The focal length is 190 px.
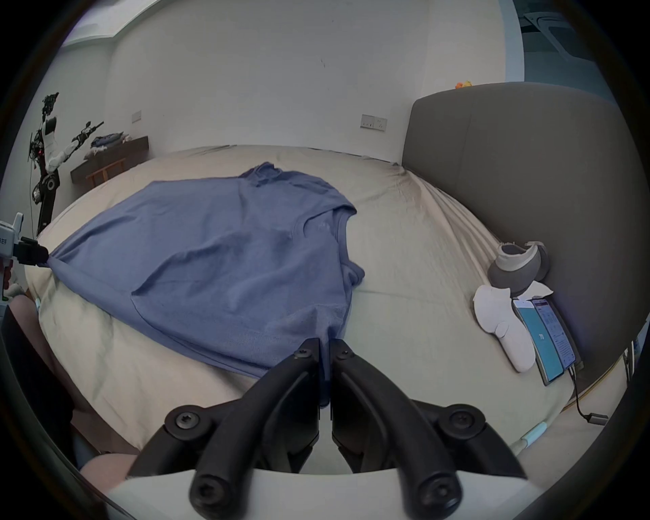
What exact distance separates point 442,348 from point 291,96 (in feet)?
4.846

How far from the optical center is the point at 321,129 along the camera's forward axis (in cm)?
111.6

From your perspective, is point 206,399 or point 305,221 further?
point 305,221

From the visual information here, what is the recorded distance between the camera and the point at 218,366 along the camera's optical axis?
0.125 metres

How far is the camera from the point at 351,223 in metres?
0.327

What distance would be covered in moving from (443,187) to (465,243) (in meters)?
0.481

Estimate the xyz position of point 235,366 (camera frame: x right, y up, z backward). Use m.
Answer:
(-0.071, -0.084, -0.127)

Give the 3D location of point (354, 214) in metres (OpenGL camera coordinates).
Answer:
(0.057, 0.088, -0.360)

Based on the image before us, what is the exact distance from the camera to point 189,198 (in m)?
0.349

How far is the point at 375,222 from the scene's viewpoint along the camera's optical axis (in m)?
0.345

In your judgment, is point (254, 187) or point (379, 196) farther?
point (379, 196)

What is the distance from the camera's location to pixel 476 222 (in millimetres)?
451

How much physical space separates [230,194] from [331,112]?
3.606 feet

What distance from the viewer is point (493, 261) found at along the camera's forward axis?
1.000 feet

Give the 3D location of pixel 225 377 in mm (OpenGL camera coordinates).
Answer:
(-79, -93, -121)

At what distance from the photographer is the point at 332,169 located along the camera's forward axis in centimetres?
68.2

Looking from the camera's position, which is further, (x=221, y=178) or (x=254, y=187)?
(x=221, y=178)

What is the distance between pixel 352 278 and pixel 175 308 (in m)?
0.191

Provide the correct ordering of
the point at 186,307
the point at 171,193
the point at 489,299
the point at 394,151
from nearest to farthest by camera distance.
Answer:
the point at 186,307, the point at 489,299, the point at 171,193, the point at 394,151

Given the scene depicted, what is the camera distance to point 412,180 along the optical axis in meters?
0.762

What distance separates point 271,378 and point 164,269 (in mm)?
204

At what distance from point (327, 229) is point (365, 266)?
3.53 inches

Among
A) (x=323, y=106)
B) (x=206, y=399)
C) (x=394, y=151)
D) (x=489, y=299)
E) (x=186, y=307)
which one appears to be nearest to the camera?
(x=206, y=399)
